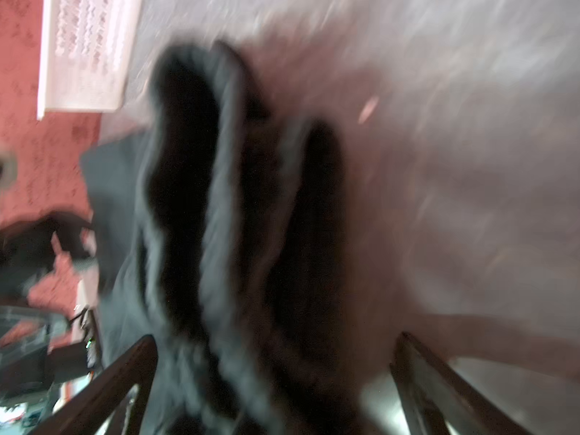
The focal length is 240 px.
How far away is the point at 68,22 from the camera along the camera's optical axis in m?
0.29

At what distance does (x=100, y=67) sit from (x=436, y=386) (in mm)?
502

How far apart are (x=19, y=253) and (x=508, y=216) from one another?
322 millimetres

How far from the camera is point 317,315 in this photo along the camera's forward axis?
12.6cm

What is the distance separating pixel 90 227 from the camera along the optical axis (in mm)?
232

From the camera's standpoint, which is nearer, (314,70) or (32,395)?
(314,70)

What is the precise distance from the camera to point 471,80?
3.47 inches

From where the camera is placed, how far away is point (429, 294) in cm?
9.5

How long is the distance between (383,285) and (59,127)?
0.75 meters

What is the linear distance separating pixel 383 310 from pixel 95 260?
28.5 cm

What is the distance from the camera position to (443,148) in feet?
0.30

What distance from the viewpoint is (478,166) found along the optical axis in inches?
3.40

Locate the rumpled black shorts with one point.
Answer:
[229,226]

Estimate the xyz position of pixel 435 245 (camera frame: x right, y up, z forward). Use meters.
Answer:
(0.053, -0.010, 0.094)

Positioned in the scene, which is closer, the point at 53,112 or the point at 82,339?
the point at 82,339

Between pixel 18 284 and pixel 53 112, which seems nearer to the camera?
pixel 18 284

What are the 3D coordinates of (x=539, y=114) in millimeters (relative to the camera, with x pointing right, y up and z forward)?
(74, 29, 77)

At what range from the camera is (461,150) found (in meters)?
0.09
